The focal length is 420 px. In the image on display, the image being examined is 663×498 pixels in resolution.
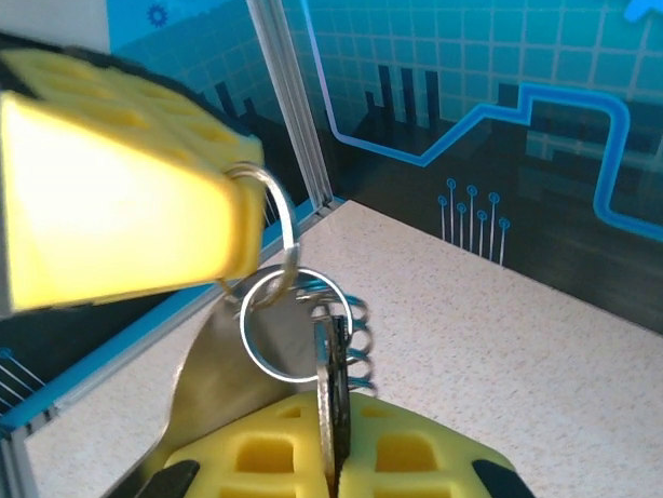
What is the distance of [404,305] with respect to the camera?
65.8 centimetres

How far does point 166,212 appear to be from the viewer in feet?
0.214

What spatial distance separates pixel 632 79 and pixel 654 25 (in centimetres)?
4.7

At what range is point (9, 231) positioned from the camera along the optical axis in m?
0.065

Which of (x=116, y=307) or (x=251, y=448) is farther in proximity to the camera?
(x=116, y=307)

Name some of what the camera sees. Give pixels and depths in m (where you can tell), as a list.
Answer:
- grey strap [210,366]
- small key [334,382]: 0.064 m
- small coil [355,341]

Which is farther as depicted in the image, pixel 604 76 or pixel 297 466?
pixel 604 76

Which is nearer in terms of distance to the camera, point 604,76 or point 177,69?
point 604,76

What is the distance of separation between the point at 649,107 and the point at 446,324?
351 mm

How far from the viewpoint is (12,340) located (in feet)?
2.149

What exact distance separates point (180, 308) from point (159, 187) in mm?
779

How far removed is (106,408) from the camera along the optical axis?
0.635 meters

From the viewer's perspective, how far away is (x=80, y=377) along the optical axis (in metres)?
0.716

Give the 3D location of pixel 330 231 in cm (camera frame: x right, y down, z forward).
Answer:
(-0.1, -3.4, 83.8)

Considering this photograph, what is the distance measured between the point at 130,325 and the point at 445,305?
1.874 feet

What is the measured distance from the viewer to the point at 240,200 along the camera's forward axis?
0.068 m

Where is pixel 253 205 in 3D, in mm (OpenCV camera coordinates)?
(-13, -7, 70)

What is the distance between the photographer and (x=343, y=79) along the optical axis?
0.703 metres
